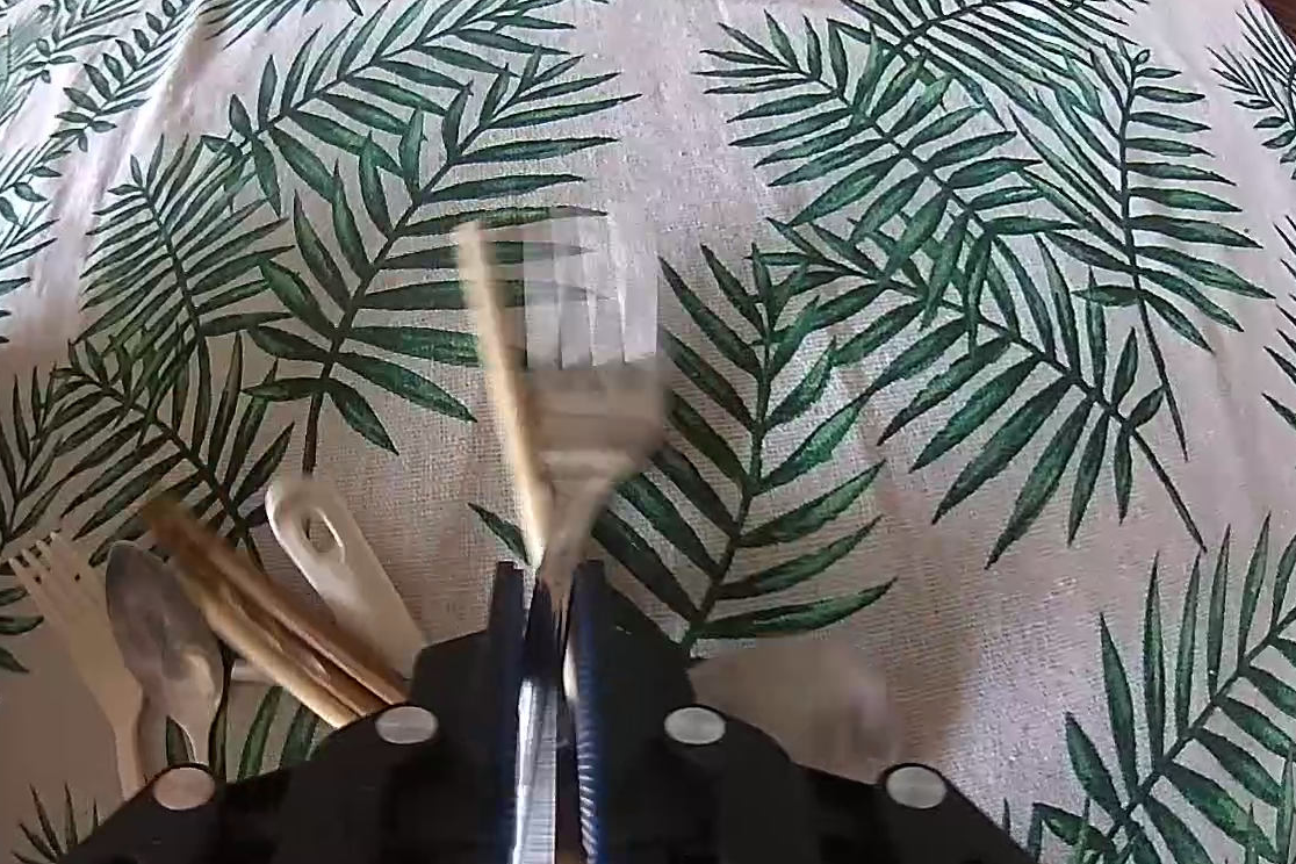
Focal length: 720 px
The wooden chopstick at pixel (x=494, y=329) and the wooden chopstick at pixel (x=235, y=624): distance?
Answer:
About 8.8 centimeters
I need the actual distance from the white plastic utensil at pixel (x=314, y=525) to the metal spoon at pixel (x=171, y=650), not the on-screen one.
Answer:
About 5.0 centimeters
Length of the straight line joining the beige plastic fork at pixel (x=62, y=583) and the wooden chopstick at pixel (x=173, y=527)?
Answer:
About 4.7 centimeters
